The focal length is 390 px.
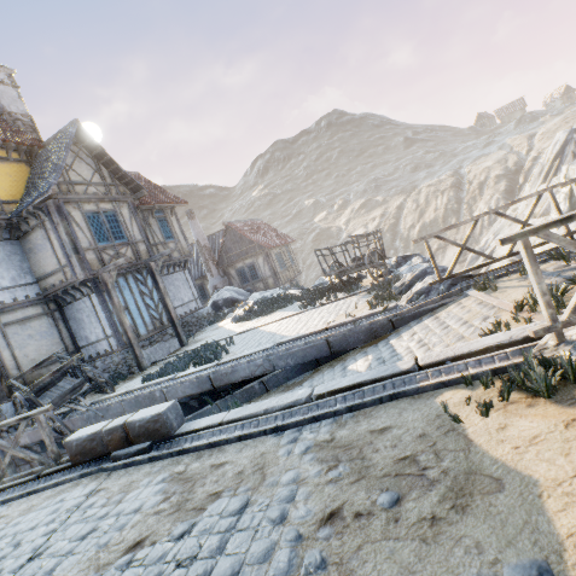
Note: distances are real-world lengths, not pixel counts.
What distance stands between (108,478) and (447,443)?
474cm

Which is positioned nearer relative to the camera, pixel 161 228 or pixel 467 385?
pixel 467 385

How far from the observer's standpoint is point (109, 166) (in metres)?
16.3

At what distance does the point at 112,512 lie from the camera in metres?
4.53

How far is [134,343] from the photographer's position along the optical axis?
14.4m

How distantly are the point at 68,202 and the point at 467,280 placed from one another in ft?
44.9

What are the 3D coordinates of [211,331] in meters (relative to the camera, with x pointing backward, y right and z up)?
(-18.39, -3.63, -2.06)

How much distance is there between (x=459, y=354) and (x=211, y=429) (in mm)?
3529

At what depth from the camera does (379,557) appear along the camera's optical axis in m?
2.54

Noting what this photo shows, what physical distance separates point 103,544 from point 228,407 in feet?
17.4

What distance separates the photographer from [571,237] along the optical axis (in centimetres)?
776

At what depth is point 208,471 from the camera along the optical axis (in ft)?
15.1

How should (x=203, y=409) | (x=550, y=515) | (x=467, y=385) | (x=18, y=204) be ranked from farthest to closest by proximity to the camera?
(x=18, y=204)
(x=203, y=409)
(x=467, y=385)
(x=550, y=515)

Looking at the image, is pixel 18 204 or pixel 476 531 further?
pixel 18 204

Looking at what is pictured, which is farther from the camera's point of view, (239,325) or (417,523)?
(239,325)

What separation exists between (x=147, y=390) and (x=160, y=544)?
23.1ft

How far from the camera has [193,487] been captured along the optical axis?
14.3 ft

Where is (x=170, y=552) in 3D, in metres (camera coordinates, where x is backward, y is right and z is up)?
(-3.40, -1.02, -2.30)

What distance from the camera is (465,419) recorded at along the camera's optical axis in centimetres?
365

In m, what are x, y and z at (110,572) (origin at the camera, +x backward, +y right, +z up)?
(-3.45, -1.57, -2.52)

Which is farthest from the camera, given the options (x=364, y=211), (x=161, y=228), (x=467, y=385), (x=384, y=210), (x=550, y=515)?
(x=364, y=211)

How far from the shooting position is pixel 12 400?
12.0 meters

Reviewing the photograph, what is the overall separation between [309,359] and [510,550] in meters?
6.48
